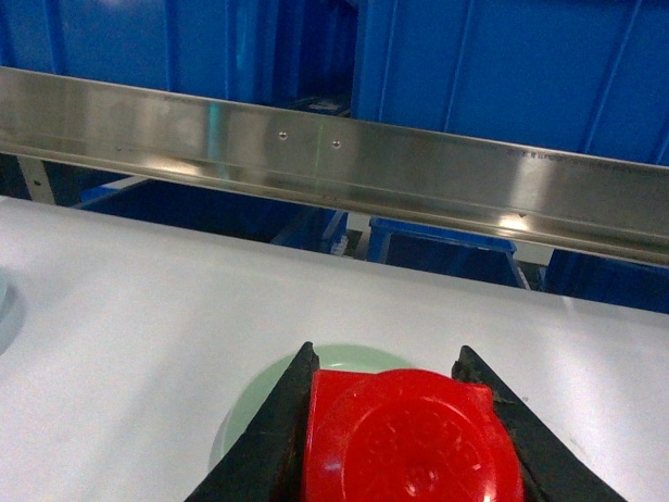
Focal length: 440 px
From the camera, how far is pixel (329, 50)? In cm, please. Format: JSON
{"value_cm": 66.6}

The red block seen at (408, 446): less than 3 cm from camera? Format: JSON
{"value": false}

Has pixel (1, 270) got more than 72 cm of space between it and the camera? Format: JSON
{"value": false}

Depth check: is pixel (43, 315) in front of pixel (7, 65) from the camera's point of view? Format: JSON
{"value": true}

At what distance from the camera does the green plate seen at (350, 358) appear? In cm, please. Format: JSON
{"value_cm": 38.9}

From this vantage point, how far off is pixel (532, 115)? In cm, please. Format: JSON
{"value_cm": 39.9}

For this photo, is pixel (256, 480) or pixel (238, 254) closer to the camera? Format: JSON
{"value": "pixel (256, 480)"}

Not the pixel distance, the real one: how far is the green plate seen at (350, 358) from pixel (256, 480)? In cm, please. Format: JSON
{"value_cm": 33.7}

